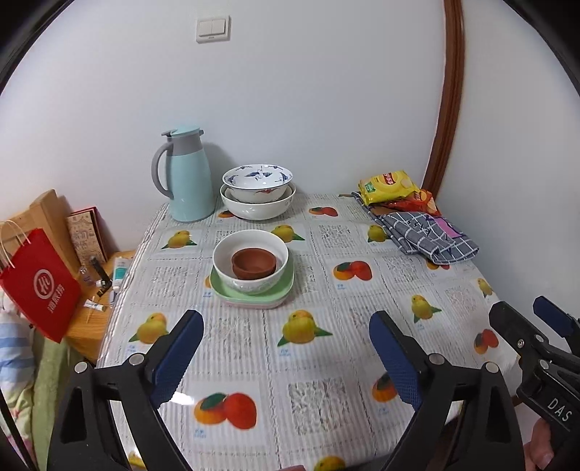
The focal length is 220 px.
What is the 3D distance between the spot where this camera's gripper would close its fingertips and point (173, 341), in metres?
0.07

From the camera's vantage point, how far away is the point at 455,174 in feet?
2.00

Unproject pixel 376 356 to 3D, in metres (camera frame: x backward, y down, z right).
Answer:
(-0.296, 0.160, 0.138)

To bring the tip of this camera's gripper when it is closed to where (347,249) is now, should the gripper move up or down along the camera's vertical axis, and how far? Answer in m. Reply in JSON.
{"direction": "up", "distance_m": 0.041}

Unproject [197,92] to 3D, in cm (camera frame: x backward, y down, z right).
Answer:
(-44.9, -42.9, -23.9)

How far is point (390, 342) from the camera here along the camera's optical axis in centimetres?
8.8

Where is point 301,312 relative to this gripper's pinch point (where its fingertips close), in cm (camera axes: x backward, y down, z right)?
(-22.8, 6.4, 2.6)

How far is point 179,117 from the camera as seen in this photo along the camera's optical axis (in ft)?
1.58

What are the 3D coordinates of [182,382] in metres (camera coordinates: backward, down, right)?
(-0.247, 0.180, -0.145)

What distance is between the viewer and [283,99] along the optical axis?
1.678ft

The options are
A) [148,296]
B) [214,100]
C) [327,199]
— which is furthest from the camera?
[327,199]

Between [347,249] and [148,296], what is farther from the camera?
[347,249]

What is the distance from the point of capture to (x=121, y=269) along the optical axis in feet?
1.82

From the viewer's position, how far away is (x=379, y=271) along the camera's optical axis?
436 mm

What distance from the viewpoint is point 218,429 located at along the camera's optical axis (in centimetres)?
20.5

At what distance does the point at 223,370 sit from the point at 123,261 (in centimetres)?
57.2

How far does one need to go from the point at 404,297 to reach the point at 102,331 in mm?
758

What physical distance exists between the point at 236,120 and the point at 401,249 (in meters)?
0.55

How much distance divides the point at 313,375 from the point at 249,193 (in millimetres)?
392

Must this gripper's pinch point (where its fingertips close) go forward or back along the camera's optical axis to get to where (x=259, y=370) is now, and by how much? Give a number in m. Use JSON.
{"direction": "forward", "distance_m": 0.146}

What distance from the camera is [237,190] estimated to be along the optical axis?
0.49 m

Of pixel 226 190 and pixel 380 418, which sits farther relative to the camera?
pixel 226 190

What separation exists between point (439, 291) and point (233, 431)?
466mm

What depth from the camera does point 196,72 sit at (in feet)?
1.34

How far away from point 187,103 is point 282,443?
2.430 ft

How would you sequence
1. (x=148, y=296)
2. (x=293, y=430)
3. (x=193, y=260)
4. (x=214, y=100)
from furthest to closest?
(x=214, y=100) > (x=193, y=260) > (x=148, y=296) > (x=293, y=430)

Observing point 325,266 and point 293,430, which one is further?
point 325,266
